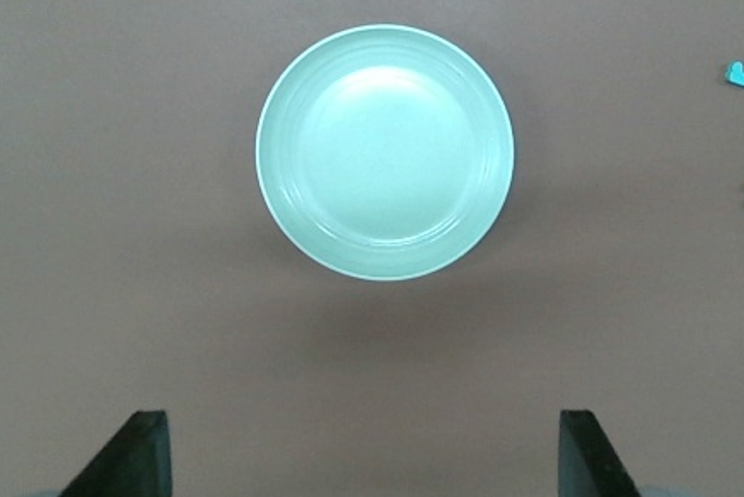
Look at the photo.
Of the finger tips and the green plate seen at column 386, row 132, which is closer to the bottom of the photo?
the finger tips

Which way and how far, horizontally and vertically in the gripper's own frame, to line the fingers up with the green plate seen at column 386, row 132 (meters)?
0.007 to the left, 0.064 up

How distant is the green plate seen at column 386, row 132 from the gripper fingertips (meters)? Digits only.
0.369

